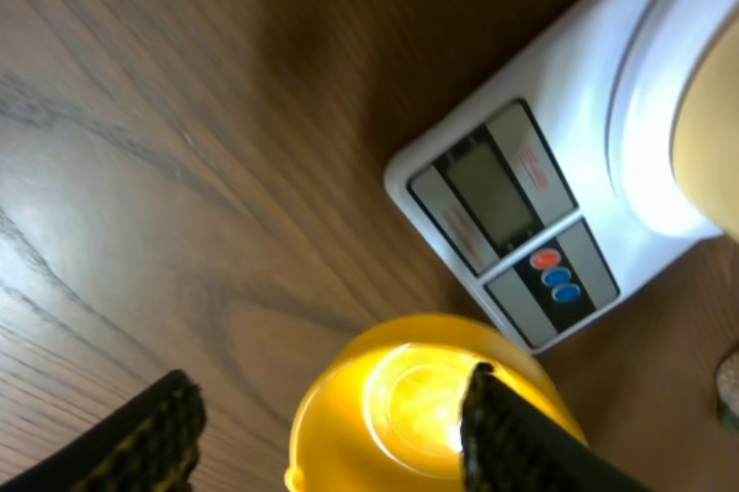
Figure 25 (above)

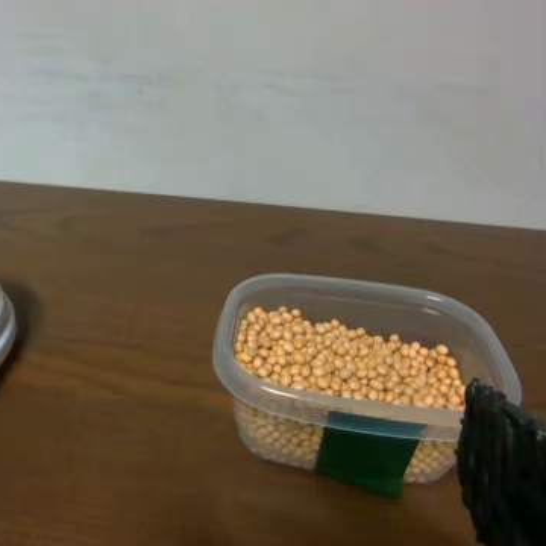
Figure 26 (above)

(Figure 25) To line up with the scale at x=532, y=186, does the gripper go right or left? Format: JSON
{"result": "right"}
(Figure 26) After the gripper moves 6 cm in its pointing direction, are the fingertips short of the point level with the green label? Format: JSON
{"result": true}
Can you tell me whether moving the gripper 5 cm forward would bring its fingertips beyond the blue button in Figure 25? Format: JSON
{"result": false}
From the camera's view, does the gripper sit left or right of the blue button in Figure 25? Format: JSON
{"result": "left"}
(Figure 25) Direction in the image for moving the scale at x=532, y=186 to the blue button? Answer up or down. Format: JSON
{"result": "down"}
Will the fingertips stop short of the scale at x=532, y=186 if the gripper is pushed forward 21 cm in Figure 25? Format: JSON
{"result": false}
